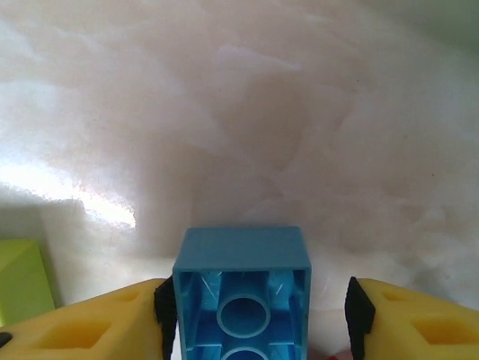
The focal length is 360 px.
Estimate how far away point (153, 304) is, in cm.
7.7
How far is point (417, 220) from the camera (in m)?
0.104
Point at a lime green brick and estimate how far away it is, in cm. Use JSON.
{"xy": [10, 286], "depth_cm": 9.0}
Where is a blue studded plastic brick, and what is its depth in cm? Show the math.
Position in the image: (242, 280)
Opposite edges: (177, 300), (308, 300)
Apparent size = 308 - 177 = 131 px
Real size ~ 3.1 cm
Distance from the camera = focal length * real size / apparent size = 360 * 3.1 / 131 = 8.5 cm
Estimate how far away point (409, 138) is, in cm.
9.7
